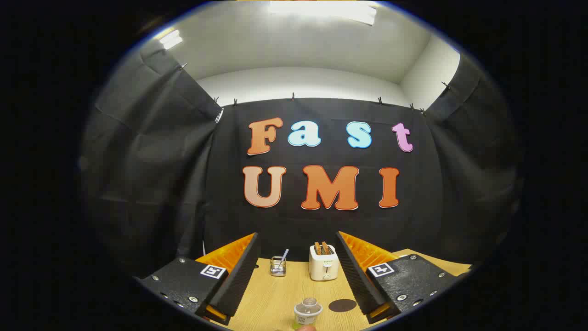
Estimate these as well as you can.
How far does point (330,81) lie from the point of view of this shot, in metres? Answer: 1.799 m.
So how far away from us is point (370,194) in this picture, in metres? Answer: 0.824 m.
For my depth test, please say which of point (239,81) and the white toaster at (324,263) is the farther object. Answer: Point (239,81).
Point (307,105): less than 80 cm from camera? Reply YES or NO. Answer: NO.
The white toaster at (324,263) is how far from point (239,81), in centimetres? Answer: 265.4 cm.
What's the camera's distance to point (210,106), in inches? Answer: 41.1 in.
